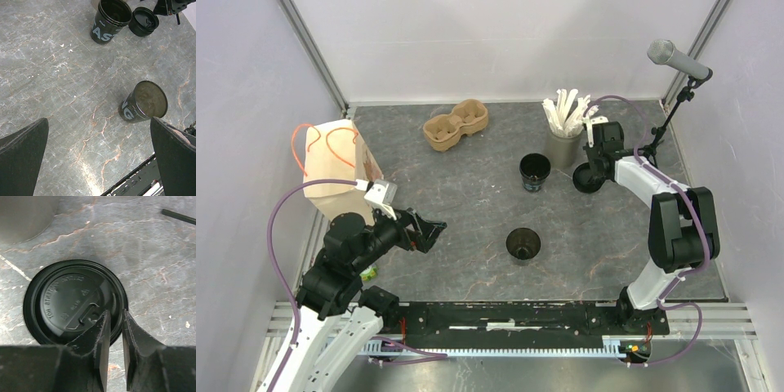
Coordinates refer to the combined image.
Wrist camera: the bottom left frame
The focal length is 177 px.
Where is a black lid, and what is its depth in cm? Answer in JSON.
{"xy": [72, 302], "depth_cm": 16.9}
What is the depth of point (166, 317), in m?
0.24
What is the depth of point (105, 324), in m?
0.11
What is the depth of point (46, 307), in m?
0.17
